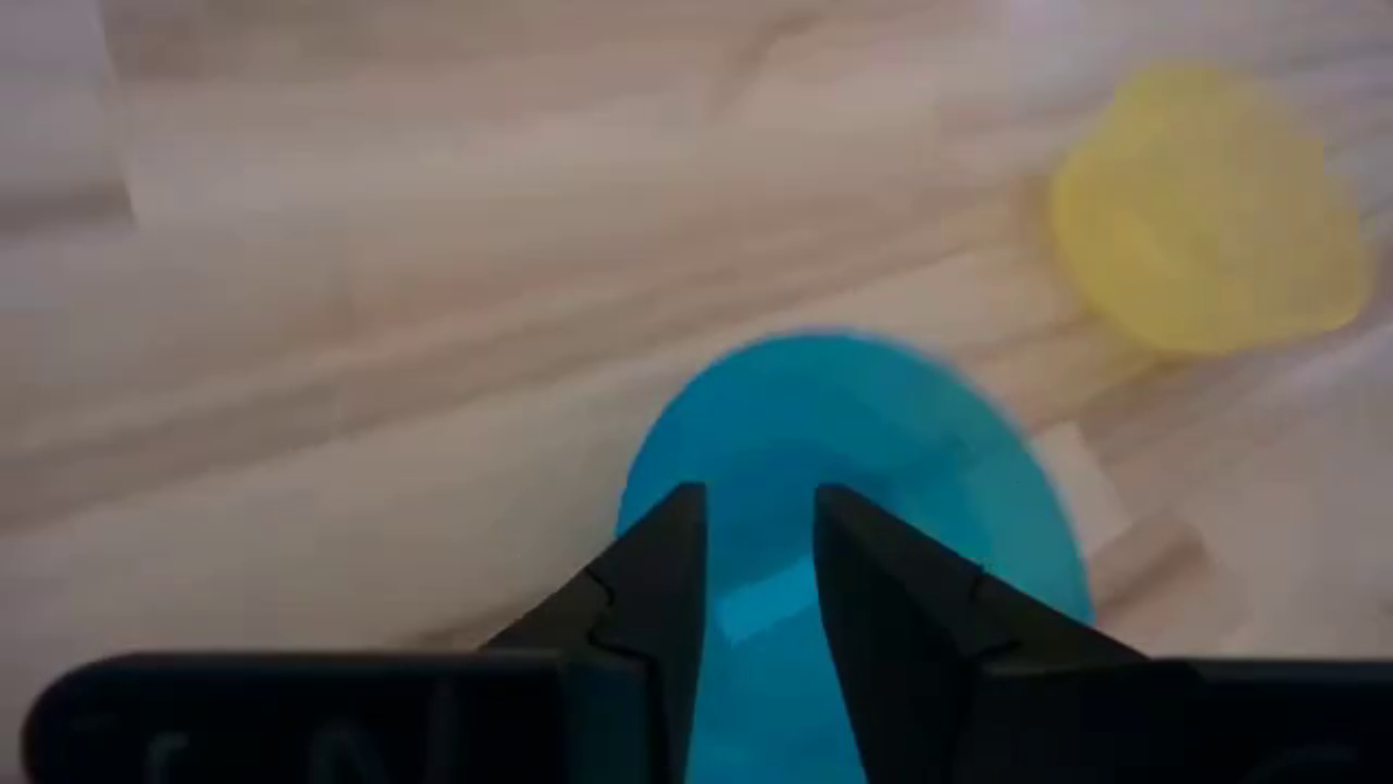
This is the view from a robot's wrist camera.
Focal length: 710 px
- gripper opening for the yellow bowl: 11.6 cm
